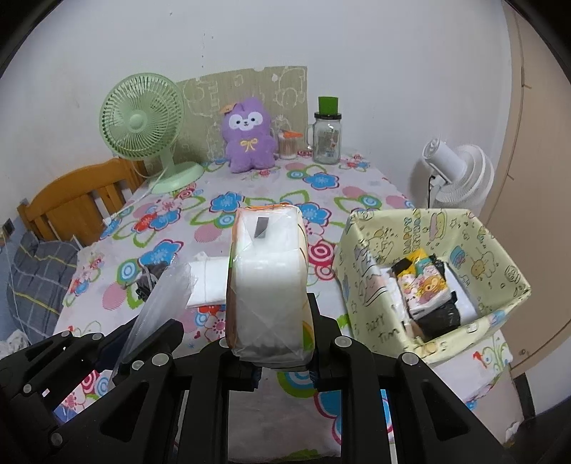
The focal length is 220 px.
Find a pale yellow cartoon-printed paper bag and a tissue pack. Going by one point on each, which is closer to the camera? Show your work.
Pale yellow cartoon-printed paper bag: at (375, 239), depth ≈ 23.9 cm
Tissue pack: at (268, 313), depth ≈ 6.3 cm
Compare the depths: 6.3 < 23.9
Closer: tissue pack
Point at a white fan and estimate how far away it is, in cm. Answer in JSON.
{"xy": [463, 182], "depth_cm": 53.9}
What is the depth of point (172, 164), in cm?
53.0
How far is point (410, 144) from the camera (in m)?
0.674
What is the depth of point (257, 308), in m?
0.063
